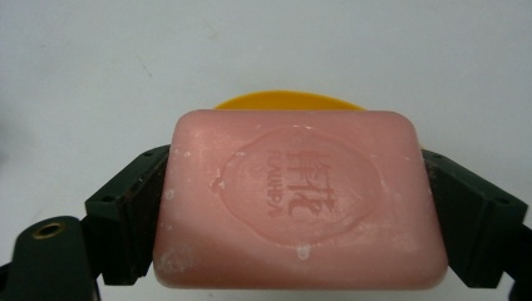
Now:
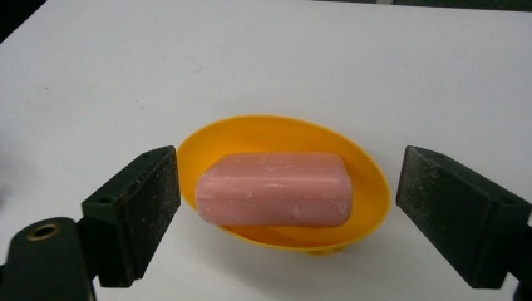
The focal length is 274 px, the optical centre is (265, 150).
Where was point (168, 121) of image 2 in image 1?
[179, 91]
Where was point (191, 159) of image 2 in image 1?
hidden
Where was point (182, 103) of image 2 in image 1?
[194, 72]
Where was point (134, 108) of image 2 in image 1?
[141, 75]
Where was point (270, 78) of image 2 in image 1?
[294, 50]
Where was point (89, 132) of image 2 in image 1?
[91, 98]
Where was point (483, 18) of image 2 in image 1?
out of view
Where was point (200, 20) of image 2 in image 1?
out of view
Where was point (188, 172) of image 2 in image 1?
hidden
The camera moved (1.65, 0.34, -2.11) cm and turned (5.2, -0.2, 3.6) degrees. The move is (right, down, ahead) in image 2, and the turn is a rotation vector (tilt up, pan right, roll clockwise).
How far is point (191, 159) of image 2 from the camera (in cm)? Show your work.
Same point in image 1: hidden, so can't triangulate
Estimated depth ≈ 17.9 cm
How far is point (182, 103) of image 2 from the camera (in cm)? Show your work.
Same point in image 1: (194, 72)
Lens distortion: small
Without the rotation = (194, 72) rotated by (-5.2, 0.2, -3.6) degrees = (193, 103)
Shift in x = 193 − 182 = 11 px
Pixels from centre = 193 − 265 = -72 px
Depth = (focal length × move right − pixels from centre × move ahead) ÷ shift = (274 × 1.65 − (-72) × (-2.11)) ÷ 11 = (452.1 − 151.92) ÷ 11 = 300.18 ÷ 11 = 27.3 cm
